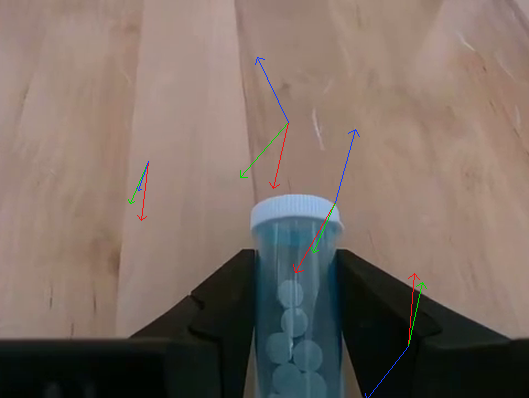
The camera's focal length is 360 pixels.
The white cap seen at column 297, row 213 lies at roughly 100 millimetres from the camera.
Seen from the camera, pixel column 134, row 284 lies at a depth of 113 millimetres.
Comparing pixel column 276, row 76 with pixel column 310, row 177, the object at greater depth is pixel column 276, row 76.
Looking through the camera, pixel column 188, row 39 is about 167 millimetres away.
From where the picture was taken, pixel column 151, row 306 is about 110 millimetres away.
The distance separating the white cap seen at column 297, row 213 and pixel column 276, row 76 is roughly 79 millimetres.
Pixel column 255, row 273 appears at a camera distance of 98 millimetres.
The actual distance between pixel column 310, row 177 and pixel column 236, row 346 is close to 72 millimetres.
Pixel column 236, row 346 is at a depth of 74 millimetres.
